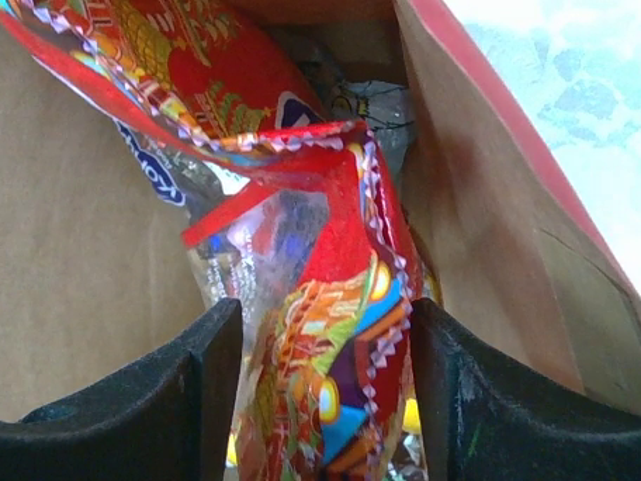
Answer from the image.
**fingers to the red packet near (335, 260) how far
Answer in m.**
Close to 0.022 meters.

